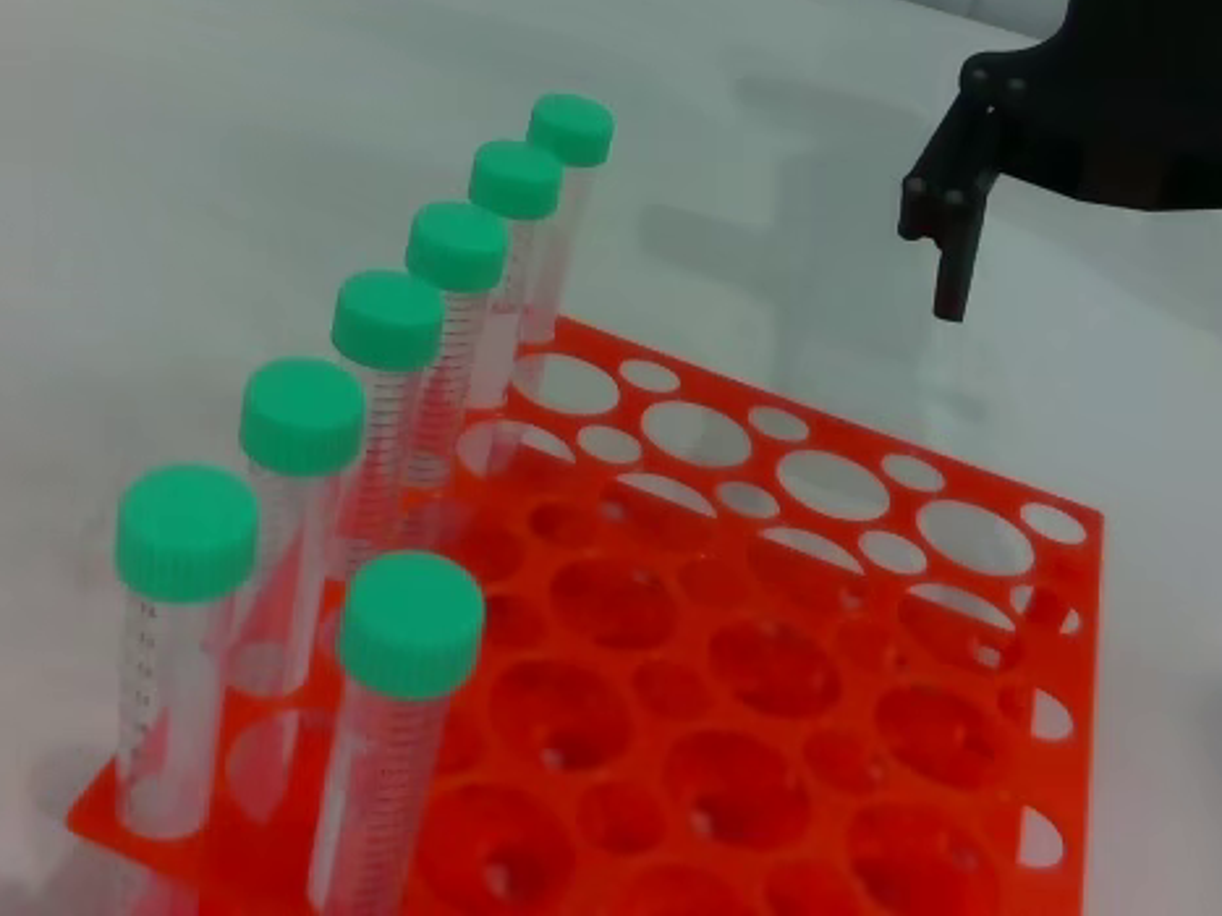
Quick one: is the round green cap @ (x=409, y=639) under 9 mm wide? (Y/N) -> N.
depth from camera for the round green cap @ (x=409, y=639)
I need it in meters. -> 0.230 m.
